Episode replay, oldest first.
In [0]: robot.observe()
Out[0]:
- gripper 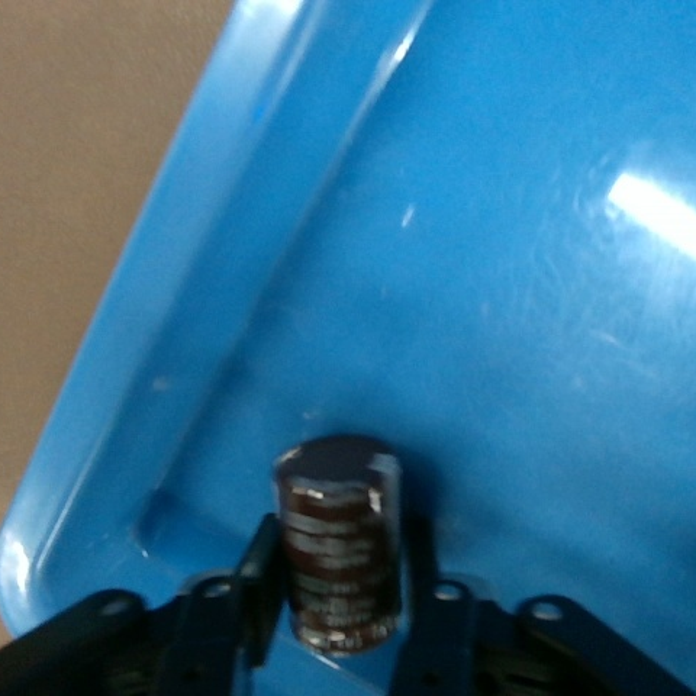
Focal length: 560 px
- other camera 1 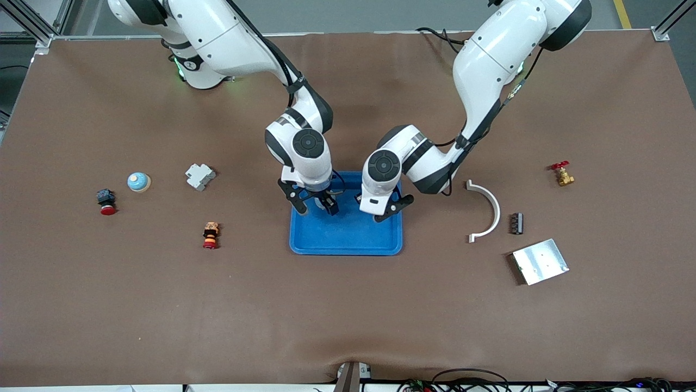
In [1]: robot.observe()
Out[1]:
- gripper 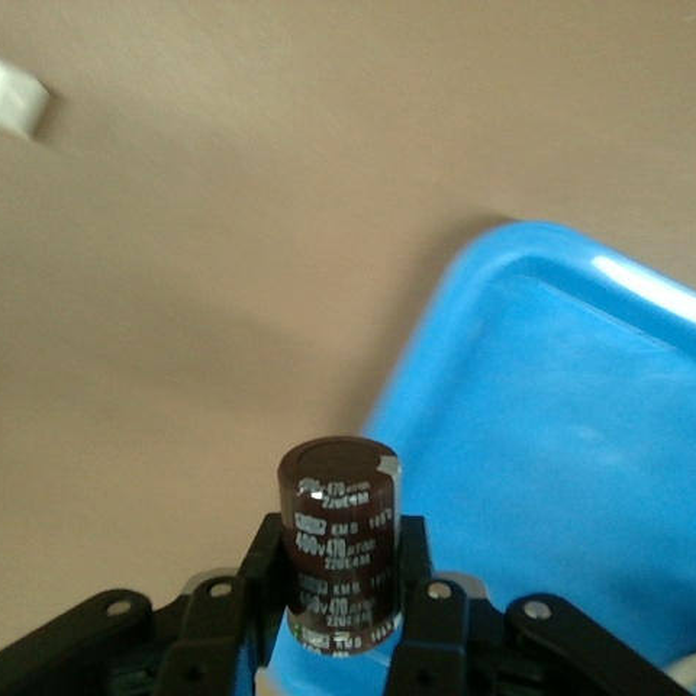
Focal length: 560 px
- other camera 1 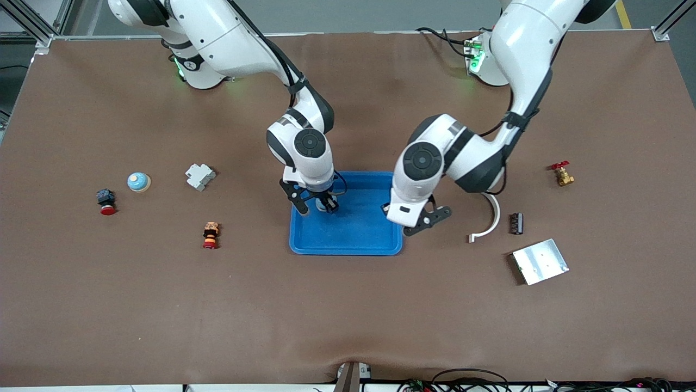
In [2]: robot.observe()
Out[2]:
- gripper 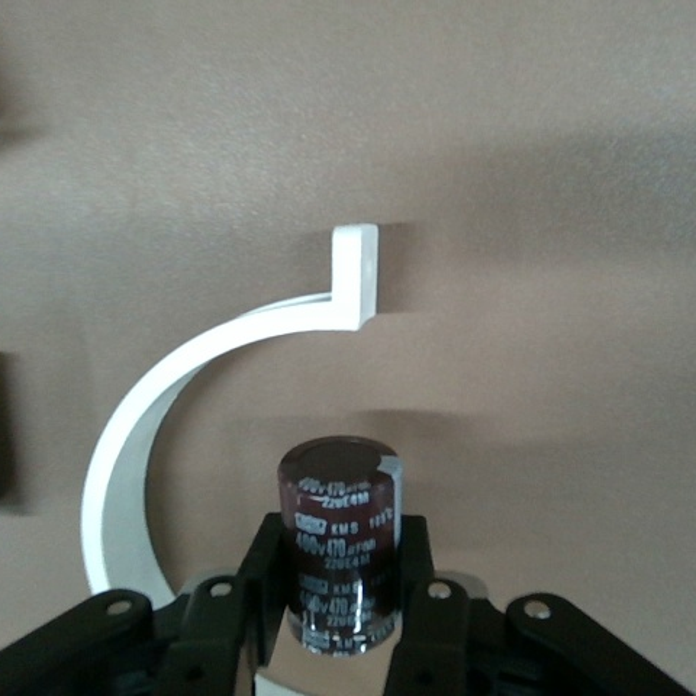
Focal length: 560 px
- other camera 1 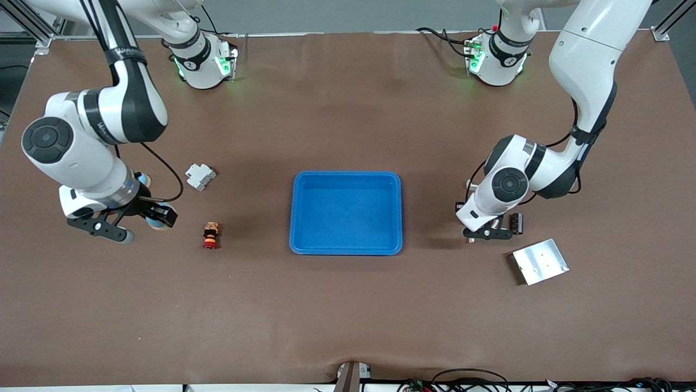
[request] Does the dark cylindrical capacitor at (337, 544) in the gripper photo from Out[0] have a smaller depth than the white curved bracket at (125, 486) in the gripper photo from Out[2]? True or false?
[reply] true
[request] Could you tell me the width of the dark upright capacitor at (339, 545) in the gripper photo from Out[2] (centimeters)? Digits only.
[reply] 2.6
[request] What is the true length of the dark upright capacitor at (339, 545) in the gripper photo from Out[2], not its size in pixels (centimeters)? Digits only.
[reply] 5.3
